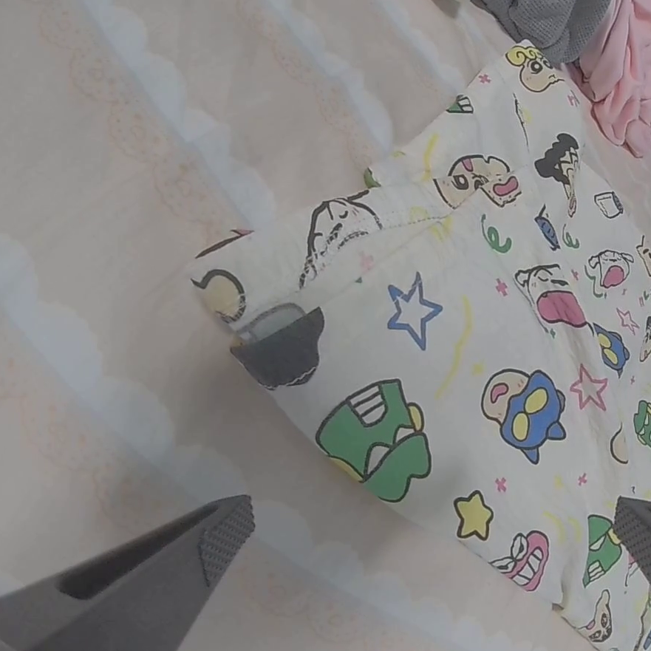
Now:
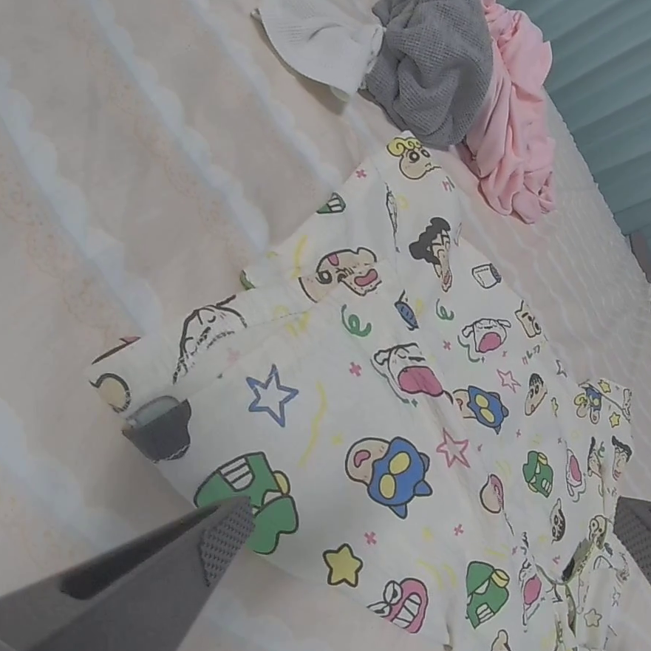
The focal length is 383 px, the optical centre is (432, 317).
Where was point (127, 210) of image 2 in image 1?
[232, 92]
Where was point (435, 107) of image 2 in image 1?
[555, 16]
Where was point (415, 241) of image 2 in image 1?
[541, 158]
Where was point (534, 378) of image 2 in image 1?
[649, 322]
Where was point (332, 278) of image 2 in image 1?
[469, 184]
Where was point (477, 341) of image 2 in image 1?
[602, 273]
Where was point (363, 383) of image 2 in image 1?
[510, 303]
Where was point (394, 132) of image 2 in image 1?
[510, 42]
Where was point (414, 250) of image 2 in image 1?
[541, 167]
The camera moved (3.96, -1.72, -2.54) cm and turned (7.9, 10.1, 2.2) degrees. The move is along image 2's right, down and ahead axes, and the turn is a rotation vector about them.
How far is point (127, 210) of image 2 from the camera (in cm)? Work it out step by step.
Match in image 1: (232, 92)
Lens distortion: too large to triangulate
Depth ≈ 14.5 cm
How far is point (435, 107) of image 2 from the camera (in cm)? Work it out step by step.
Match in image 1: (555, 16)
Lens distortion: too large to triangulate
Depth ≈ 32.3 cm
